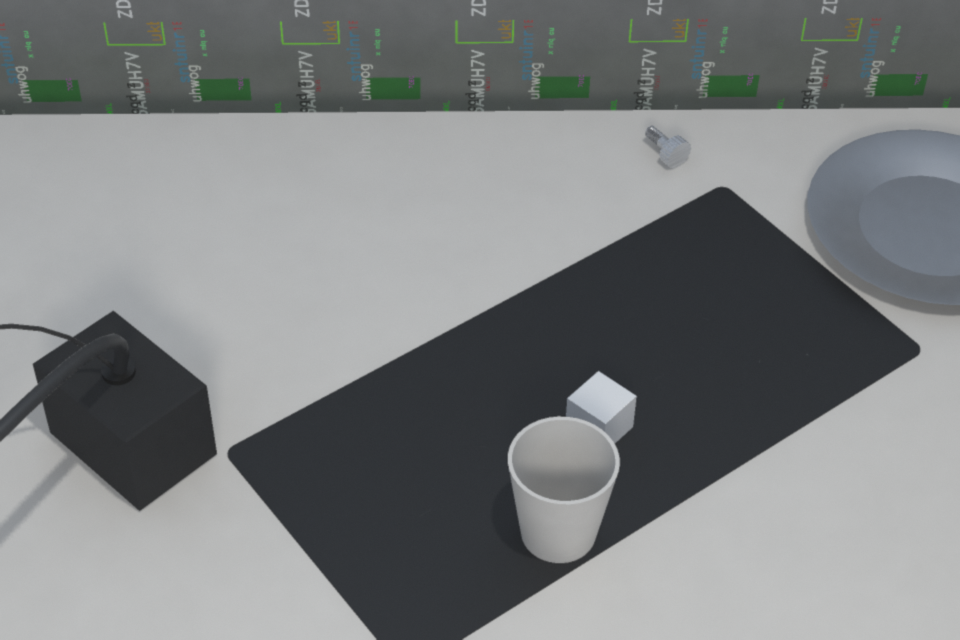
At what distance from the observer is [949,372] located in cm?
150.8

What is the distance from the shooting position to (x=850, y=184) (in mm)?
1648

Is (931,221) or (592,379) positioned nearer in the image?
(592,379)

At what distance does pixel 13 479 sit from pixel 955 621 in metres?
0.729

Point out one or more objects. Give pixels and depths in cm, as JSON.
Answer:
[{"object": "bolt", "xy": [669, 147], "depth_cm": 165.9}]

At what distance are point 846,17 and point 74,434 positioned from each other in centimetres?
85.6

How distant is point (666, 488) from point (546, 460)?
10.9 centimetres

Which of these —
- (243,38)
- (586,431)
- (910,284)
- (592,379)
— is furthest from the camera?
(243,38)

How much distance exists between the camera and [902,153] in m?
1.675

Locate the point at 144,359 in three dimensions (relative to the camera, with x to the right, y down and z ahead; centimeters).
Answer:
(-25.8, 3.0, 139.1)

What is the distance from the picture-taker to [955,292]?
155.1 cm

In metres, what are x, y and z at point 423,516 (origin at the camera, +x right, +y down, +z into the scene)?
(-0.044, 0.152, 1.399)

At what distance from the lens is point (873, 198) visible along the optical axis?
164.4cm

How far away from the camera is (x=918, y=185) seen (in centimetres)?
165.6

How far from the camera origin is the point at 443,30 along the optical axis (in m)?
1.770

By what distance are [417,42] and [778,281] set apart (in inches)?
17.70

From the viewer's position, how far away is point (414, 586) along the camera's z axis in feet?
4.444

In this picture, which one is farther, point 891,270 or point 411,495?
point 891,270
